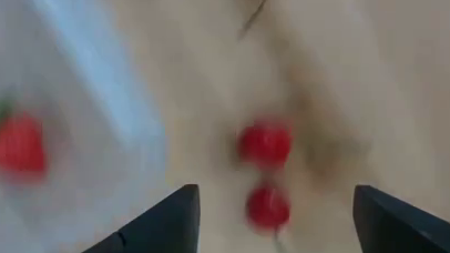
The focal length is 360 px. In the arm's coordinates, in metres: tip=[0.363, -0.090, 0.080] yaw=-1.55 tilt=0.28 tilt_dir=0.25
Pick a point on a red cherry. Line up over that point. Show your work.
Red cherry: at (267, 202)
Spot straight below the gripper: (282, 161)
Gap right in the image ~ -0.007 m
Gap up in the image ~ -0.021 m
Image right, in the arm's axes = (cos(yaw), sin(yaw)) = (cos(-1.55), sin(-1.55)) = (0.021, -1.000)
Image up, in the arm's axes = (-sin(yaw), cos(yaw)) = (1.000, 0.021)
Move = gap right * image right + gap up * image up = -0.007 * (0.021, -1.000) + (-0.021) * (1.000, 0.021) = (-0.021, 0.007) m
Goal = tip + move = (0.363, -0.090) + (-0.021, 0.007) = (0.342, -0.083) m
Distance to move = sqrt((-0.021)**2 + 0.007**2) = 0.022 m
Lined up before the move (within 0.02 m)? 0.022 >= 0.02, so no
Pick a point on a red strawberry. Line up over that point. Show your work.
Red strawberry: at (8, 149)
Spot straight below the gripper: (282, 161)
Gap right in the image ~ -0.133 m
Gap up in the image ~ 0.008 m
Image right, in the arm's axes = (cos(yaw), sin(yaw)) = (cos(-1.55), sin(-1.55)) = (0.021, -1.000)
Image up, in the arm's axes = (-sin(yaw), cos(yaw)) = (1.000, 0.021)
Move = gap right * image right + gap up * image up = -0.133 * (0.021, -1.000) + 0.008 * (1.000, 0.021) = (0.005, 0.133) m
Goal = tip + move = (0.363, -0.090) + (0.005, 0.133) = (0.368, 0.043) m
Distance to move = sqrt(0.005**2 + 0.133**2) = 0.133 m
Lined up before the move (within 0.02 m)? 0.133 >= 0.02, so no
